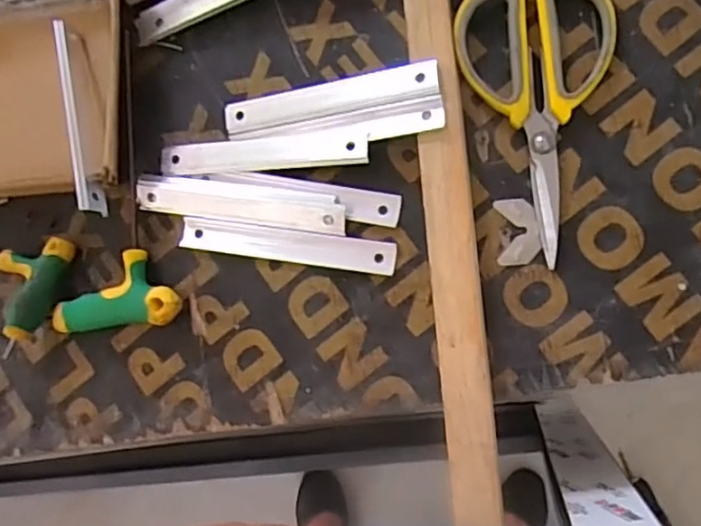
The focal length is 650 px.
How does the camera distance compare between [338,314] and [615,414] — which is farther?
[615,414]

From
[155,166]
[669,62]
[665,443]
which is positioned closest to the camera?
[669,62]

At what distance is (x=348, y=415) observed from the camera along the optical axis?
385 mm

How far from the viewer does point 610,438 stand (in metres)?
1.095

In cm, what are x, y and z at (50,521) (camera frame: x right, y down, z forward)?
(-65.6, 56.6, 145.9)

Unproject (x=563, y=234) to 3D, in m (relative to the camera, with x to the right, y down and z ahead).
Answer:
(0.122, -0.016, 0.366)

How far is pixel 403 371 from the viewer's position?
37.8cm

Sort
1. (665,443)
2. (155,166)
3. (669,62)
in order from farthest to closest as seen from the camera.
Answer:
(665,443) → (155,166) → (669,62)

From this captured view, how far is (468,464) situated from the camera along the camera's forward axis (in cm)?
34.8

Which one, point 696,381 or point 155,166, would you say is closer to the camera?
point 155,166

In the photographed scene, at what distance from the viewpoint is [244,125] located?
1.364 ft

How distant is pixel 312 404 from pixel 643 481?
903 millimetres

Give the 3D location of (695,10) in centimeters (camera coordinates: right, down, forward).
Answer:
(19.6, -14.4, 36.1)

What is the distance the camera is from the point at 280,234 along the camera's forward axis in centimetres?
40.1

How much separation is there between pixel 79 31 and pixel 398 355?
307mm

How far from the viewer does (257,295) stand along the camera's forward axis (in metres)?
0.406

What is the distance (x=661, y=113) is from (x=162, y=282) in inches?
12.46

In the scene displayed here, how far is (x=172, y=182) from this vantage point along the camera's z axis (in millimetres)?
422

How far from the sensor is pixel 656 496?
3.536ft

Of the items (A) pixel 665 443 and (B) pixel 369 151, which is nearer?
(B) pixel 369 151

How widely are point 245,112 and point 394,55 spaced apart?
10.0 centimetres

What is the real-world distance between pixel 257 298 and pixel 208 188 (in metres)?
0.077

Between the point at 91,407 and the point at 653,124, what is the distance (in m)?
0.384
